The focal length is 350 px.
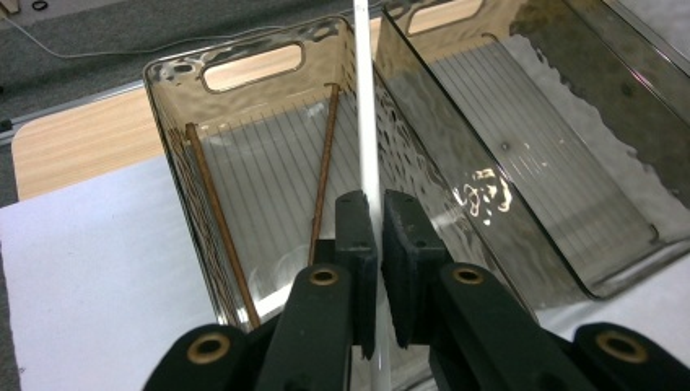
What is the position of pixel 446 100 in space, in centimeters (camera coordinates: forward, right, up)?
(24.8, 7.2, 6.7)

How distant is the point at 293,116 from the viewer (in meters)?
0.322

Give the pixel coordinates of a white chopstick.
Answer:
(366, 123)

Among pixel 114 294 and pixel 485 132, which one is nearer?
pixel 114 294

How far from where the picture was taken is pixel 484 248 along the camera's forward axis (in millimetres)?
209

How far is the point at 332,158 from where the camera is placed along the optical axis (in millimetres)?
305

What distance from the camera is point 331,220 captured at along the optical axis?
282 millimetres

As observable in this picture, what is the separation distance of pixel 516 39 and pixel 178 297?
39.2 centimetres

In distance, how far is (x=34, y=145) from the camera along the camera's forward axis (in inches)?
12.02

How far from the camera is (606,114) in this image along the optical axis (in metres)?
0.300

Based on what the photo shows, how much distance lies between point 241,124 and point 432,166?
178 mm

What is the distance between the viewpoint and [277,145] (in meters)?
0.308

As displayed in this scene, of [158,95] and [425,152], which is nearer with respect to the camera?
[425,152]

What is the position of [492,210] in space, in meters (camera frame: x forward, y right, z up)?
(0.249, 0.104, -0.011)

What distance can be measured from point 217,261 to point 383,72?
0.716 feet

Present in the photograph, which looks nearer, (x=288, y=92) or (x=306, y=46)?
(x=306, y=46)

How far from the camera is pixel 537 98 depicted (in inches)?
13.74

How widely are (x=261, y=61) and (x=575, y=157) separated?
29.2 centimetres
